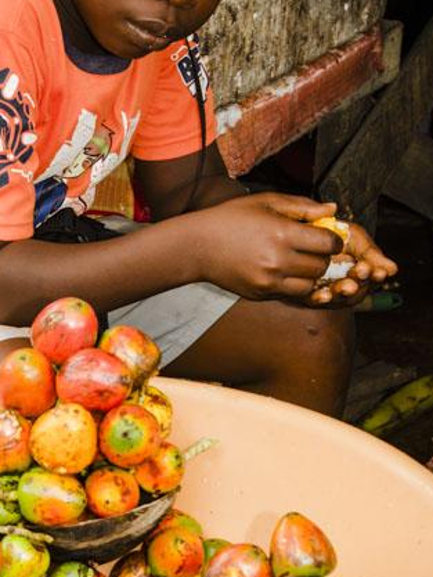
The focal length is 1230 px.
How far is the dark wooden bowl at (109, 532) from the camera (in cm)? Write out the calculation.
Opposite edges: (42, 536), (175, 497)
Physical size ~ 17.8 cm
Size in pixels = sqrt((175 - 42)**2 + (536 - 497)**2) = 139 px
Distance = focal length * physical size / size in pixels = 1230 * 17.8 / 139 = 157.5 cm
